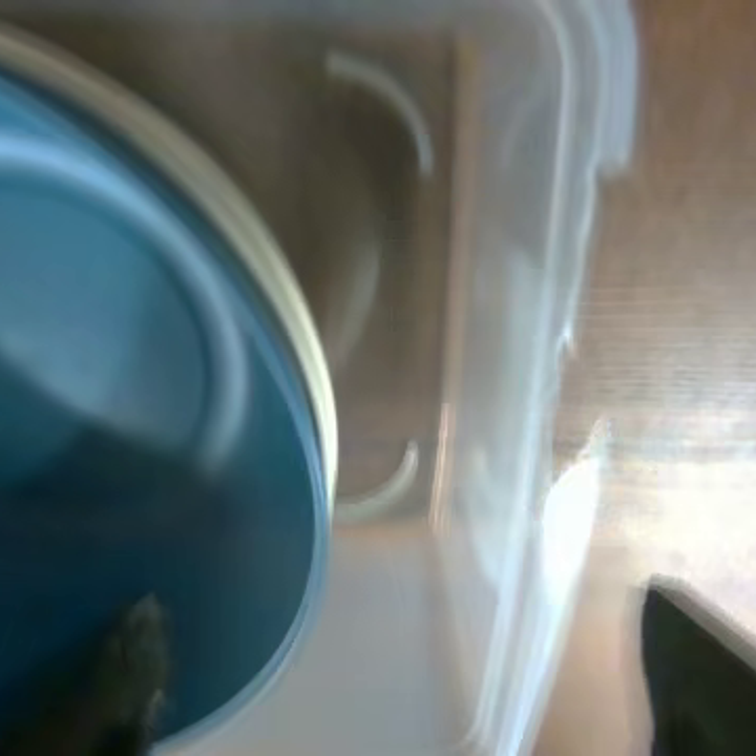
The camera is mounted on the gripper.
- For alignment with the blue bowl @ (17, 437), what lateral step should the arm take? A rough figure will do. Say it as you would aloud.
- Eleven centimetres to the left.
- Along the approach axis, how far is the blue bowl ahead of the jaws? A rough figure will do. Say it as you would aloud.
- Ten centimetres.
